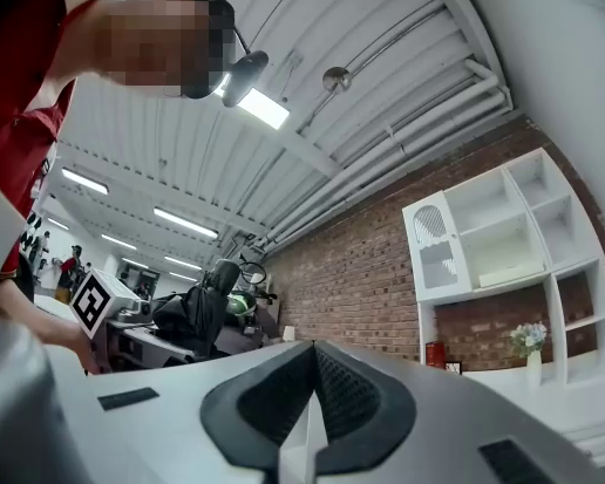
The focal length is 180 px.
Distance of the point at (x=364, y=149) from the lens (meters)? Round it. roughly 1.81 meters
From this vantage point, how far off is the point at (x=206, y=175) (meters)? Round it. roughly 2.40 meters
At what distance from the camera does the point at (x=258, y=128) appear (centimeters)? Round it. roughly 158 centimeters
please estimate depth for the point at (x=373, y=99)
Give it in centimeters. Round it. roughly 132 centimeters
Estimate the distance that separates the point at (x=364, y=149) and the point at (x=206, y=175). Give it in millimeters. roughly 2174 millimeters
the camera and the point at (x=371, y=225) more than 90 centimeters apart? yes
